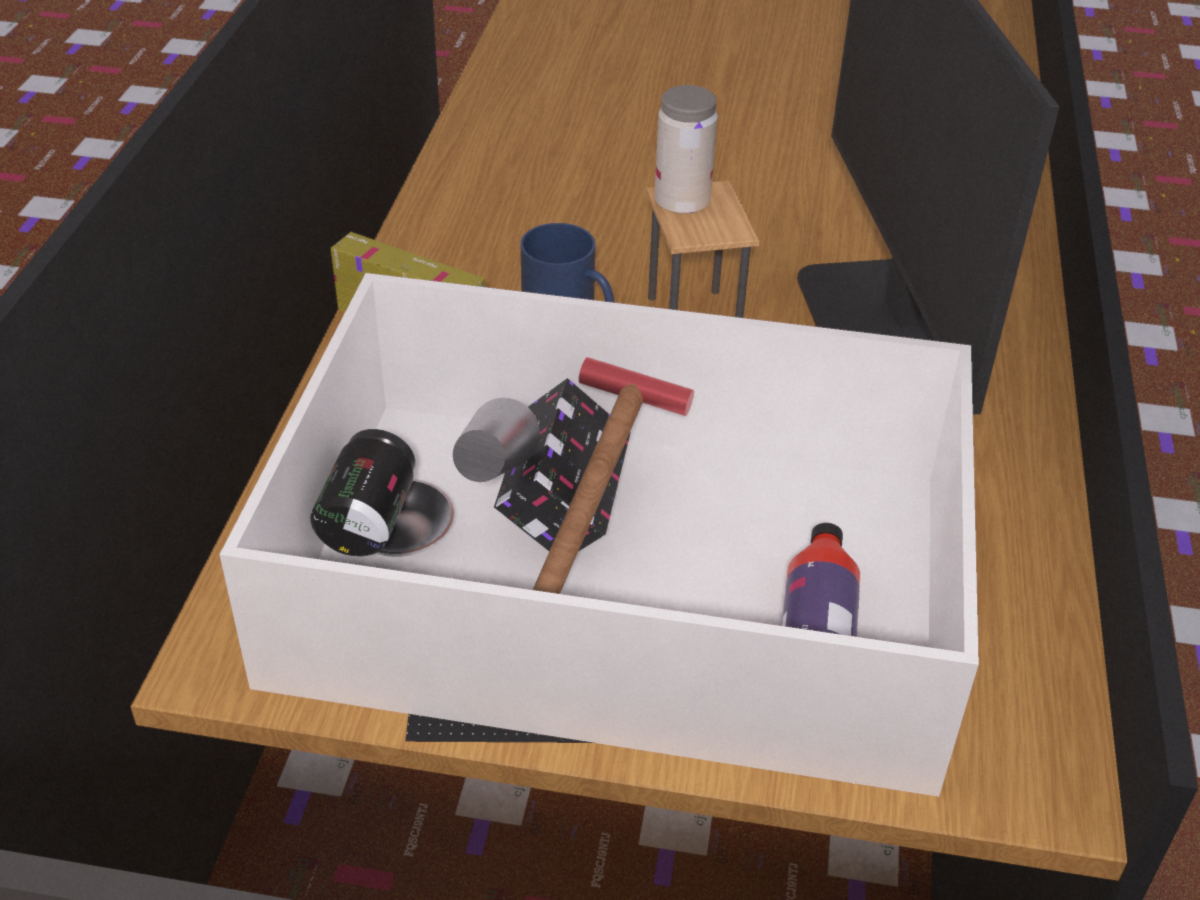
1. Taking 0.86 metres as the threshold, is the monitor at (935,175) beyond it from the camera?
Yes.
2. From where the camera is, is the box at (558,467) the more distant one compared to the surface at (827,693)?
Yes.
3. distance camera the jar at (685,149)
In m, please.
1.53
